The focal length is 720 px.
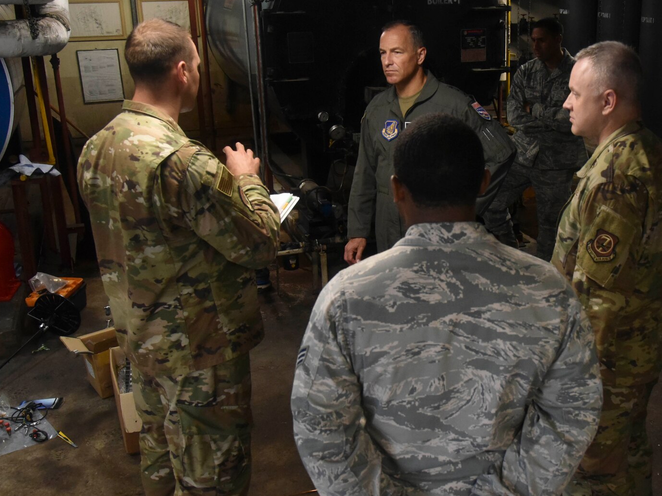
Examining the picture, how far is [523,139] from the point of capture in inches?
192

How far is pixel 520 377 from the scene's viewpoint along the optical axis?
1.35 metres

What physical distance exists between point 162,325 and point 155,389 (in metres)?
0.27

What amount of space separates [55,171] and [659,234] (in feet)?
13.8

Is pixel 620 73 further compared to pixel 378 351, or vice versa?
pixel 620 73

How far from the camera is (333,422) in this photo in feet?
4.35

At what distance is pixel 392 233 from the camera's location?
3345mm

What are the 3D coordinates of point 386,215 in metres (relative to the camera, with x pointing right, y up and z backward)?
(0.26, 0.15, -3.34)

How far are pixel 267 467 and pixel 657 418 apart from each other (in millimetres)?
1842

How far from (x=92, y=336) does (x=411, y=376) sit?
2.73 metres

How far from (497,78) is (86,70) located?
4.62 metres

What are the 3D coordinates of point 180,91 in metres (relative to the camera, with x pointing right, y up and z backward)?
(-0.47, 0.49, -2.25)

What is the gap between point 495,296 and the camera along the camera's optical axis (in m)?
1.31

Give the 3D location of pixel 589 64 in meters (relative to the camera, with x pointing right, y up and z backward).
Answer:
(0.76, 0.54, -2.08)

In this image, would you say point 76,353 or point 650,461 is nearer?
point 650,461

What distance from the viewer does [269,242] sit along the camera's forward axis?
2188 mm

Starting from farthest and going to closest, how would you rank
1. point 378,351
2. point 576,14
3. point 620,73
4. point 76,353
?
point 576,14 > point 76,353 > point 620,73 > point 378,351

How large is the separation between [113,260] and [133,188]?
0.30 m

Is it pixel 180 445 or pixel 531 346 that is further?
pixel 180 445

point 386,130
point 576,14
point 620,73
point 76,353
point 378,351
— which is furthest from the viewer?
point 576,14

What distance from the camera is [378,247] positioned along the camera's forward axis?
344cm

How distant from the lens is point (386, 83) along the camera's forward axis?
4.86 metres

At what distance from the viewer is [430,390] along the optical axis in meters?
1.34
